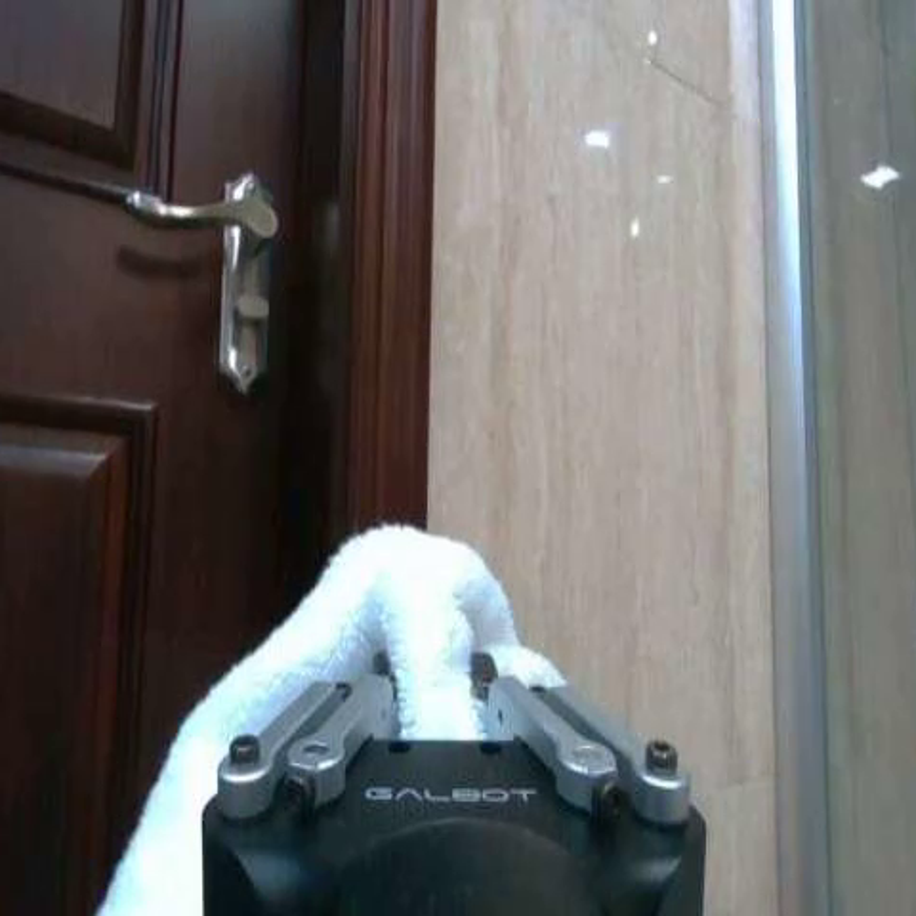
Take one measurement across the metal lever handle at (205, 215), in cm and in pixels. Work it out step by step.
Physical size ~ 11.3 cm
Edge pixels: (130, 212), (276, 219)
Size in the image = sqrt((276 - 130)**2 + (219 - 212)**2) = 146 px
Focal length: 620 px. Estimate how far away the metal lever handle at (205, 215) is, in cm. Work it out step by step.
Depth = focal length * physical size / size in the image = 620 * 11.3 / 146 = 48.0 cm
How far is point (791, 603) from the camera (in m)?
0.706
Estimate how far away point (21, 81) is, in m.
0.478
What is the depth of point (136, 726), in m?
0.491
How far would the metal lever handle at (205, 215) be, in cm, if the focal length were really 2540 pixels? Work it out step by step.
Depth = focal length * physical size / size in the image = 2540 * 11.3 / 146 = 196.6 cm
